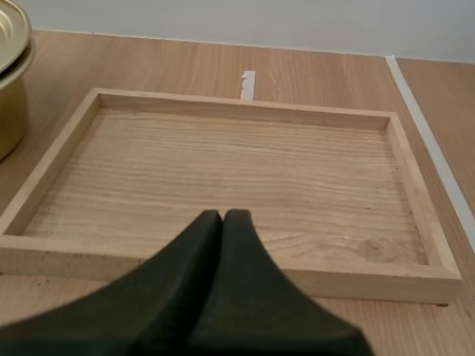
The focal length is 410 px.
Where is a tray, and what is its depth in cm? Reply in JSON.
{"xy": [328, 181], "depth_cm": 29.9}
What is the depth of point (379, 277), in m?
0.222
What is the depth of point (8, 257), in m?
0.221
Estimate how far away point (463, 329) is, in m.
0.225
